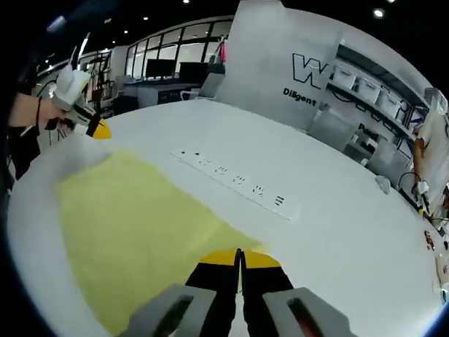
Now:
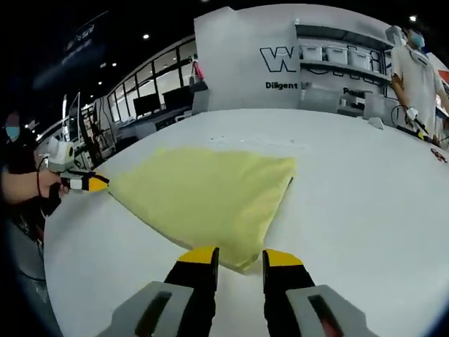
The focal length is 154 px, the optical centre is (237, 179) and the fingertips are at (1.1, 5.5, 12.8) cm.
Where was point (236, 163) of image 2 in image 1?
[196, 223]
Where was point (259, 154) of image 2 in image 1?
[226, 220]
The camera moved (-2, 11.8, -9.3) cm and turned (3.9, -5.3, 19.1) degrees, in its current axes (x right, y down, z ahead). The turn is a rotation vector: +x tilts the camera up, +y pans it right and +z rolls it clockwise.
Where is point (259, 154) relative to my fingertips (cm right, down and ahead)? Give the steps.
Match in image 1: (226, 220)
Lens distortion: small
Corrected for the turn = (226, 220) rotated by (-3.9, 5.3, -19.1) degrees = (256, 230)
Parallax in y = 230 - 154 = 76 px
Pixels from centre = 230 - 179 = 51 px
Depth = (focal length * move down - pixels from centre * move ahead) / parallax = (154 * 11.8 - 51 * (-9.3)) / 76 = (1817.2 - (-474.3)) / 76 = 2291.5 / 76 = 30.2 cm
Right of the camera ~ 4.5 cm
Down from the camera ~ -4.9 cm
Offset = (right, down, depth) - fingertips = (4.5, -4.9, 30.2) - (1.1, 5.5, 12.8) = (3.4, -10.4, 17.4) cm
Between the fingers? no
